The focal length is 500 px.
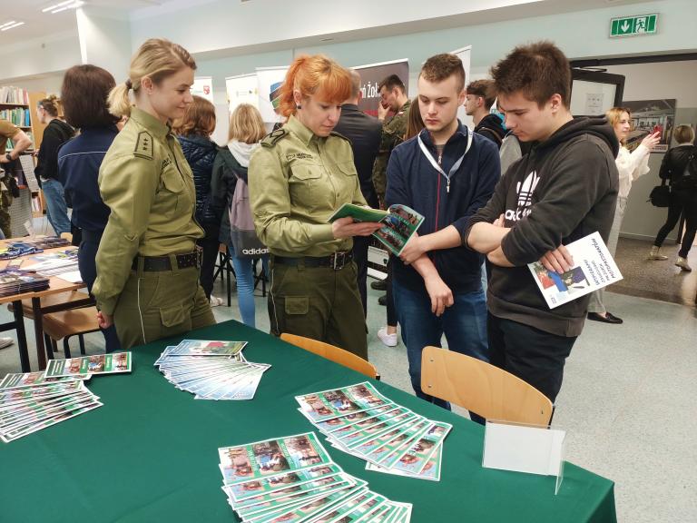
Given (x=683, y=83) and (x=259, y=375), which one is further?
(x=683, y=83)

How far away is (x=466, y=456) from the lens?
1.09m

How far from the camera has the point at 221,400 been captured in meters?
1.30

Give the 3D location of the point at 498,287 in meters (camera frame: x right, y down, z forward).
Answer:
(0.47, 0.08, 1.55)

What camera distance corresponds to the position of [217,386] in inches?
53.7

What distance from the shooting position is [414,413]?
1247 millimetres

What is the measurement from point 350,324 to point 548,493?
1.05 metres

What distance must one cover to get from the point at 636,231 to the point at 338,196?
7297 mm

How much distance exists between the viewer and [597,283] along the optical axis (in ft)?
4.47

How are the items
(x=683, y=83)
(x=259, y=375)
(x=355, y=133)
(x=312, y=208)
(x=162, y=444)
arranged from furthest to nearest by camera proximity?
(x=683, y=83) > (x=355, y=133) > (x=312, y=208) > (x=259, y=375) > (x=162, y=444)

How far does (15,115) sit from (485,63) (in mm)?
7935

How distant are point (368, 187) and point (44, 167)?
12.8ft

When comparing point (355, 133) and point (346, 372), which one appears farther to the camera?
point (355, 133)

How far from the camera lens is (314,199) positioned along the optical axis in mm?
1760

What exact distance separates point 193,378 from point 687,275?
5876 millimetres

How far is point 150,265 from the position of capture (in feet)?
5.30

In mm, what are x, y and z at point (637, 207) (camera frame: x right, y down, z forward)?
(4363, -815, 7488)

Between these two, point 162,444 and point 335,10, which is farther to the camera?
point 335,10

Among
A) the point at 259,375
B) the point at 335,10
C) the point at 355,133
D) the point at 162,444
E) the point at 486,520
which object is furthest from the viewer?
the point at 335,10

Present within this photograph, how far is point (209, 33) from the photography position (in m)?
7.24

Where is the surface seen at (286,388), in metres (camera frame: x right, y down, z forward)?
(-0.17, 0.35, 1.37)

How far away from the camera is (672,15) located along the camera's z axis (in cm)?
418
